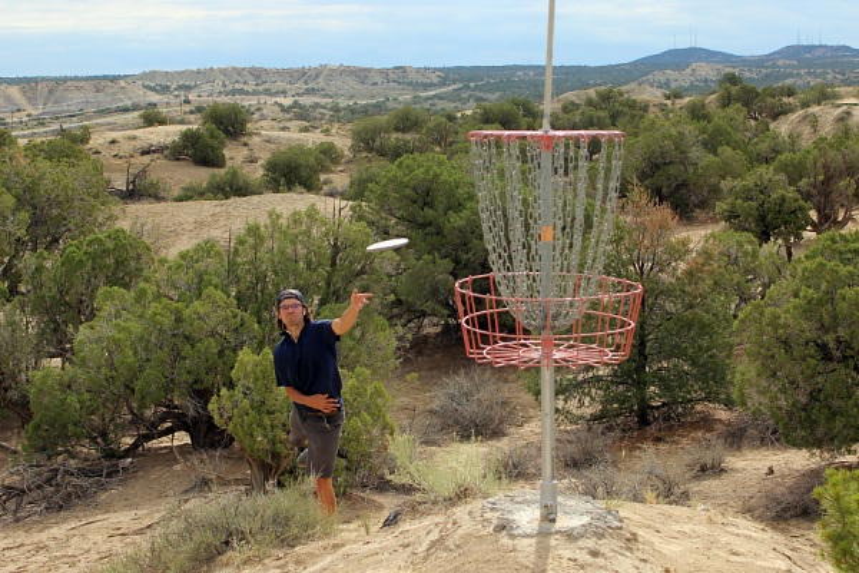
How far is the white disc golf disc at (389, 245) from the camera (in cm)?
501.6
